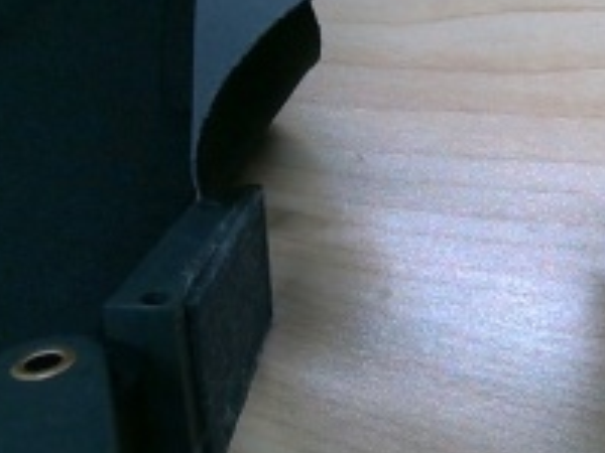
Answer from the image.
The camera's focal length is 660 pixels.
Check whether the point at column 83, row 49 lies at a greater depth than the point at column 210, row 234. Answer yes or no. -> yes
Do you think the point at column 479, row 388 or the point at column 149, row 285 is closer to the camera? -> The point at column 149, row 285 is nearer.
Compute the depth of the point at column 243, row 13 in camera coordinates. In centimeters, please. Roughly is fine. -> The camera is 8 cm from the point at column 243, row 13.
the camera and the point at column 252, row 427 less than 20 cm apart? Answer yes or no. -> yes
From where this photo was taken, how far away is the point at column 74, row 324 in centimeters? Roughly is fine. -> 10 cm from the camera.
